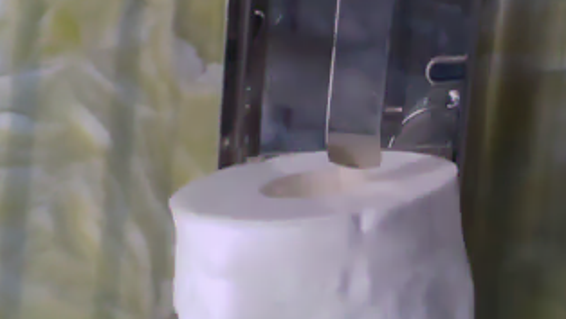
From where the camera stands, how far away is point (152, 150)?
1.134 feet

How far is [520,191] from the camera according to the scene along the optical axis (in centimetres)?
33.3

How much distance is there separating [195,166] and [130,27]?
2.44 inches

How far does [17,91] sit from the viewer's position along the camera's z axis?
0.348m

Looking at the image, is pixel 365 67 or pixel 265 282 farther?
pixel 365 67

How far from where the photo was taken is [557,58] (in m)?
0.325

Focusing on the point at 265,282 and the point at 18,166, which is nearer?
the point at 265,282

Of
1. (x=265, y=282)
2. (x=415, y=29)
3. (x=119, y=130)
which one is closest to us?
(x=265, y=282)

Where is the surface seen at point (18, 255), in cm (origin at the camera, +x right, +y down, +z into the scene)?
(-10.8, 3.9, 35.7)

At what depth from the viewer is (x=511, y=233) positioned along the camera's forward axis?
33.5cm

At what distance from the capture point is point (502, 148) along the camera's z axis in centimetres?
33.2

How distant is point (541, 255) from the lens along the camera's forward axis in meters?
0.335

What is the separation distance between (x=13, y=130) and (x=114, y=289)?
0.077m

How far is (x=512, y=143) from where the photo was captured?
33.1cm

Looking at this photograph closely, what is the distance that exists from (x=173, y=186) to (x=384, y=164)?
114 mm

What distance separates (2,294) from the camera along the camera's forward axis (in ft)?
1.179

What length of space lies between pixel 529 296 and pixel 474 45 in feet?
0.357

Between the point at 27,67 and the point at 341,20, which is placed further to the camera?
the point at 27,67

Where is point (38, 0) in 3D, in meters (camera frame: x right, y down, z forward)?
(-0.097, -0.064, 0.343)

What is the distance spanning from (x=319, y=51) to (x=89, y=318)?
0.147m

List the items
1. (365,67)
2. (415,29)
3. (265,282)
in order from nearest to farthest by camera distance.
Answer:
(265,282), (365,67), (415,29)

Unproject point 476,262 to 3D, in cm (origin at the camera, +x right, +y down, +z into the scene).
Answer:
(8.2, 4.4, 33.9)

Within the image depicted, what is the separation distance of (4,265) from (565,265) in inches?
9.19
